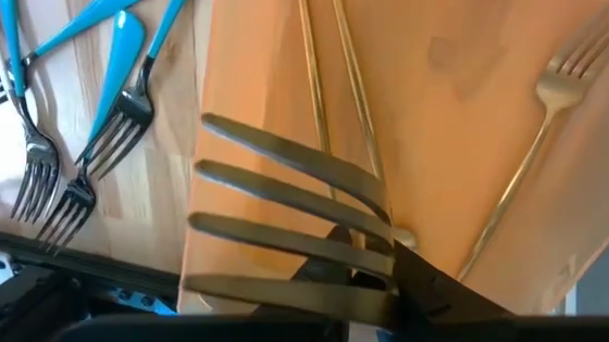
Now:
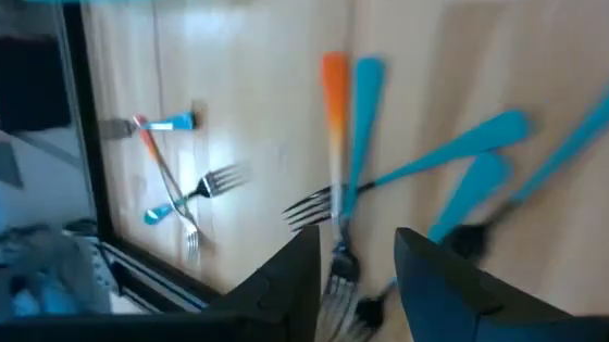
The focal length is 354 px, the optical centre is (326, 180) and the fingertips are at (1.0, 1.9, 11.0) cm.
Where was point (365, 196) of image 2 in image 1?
[35, 66]
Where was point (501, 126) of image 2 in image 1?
out of view
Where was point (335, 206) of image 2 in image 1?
[6, 86]
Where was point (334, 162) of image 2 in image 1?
out of view
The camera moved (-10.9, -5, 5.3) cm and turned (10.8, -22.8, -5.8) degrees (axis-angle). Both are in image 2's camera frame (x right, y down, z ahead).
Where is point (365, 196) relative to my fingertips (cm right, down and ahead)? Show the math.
Same point in image 1: (35, 66)
Lens distortion: small
Corrected for the turn = (35, 66) rotated by (-10.8, 22.8, 5.8) degrees = (233, 135)
Shift in x = 233 − 365 = -132 px
Pixels from centre = 233 − 326 = -93 px
Depth = (focal length × move right − pixels from centre × move ahead) ÷ shift = (354 × (-10.9) − (-93) × 5.3) ÷ (-132) = (-3858.6 − (-492.9)) ÷ (-132) = -3365.7 ÷ (-132) = 25.5 cm
Right of the camera = (x − centre x) × depth ÷ focal length = (365 − 326) × 25.5 ÷ 354 = 2.8 cm
Down from the camera = (y − centre y) × depth ÷ focal length = (196 − 180) × 25.5 ÷ 354 = 1.2 cm
From the fingertips = (right, down, depth) − fingertips = (2.8, 1.2, 25.5) − (1.0, 1.9, 11.0) = (1.8, -0.7, 14.5) cm
Between the fingers? no
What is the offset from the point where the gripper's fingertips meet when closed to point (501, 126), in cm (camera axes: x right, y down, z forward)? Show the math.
Same point in image 1: out of view, so can't triangulate
Depth by eye ≈ 19.1 cm
Right of the camera ≈ 9.6 cm
Down from the camera ≈ -3.0 cm
From the fingertips = (right, down, depth) − fingertips = (9.6, -3.0, 19.1) − (1.0, 1.9, 11.0) = (8.6, -4.9, 8.1) cm
Between the fingers? no
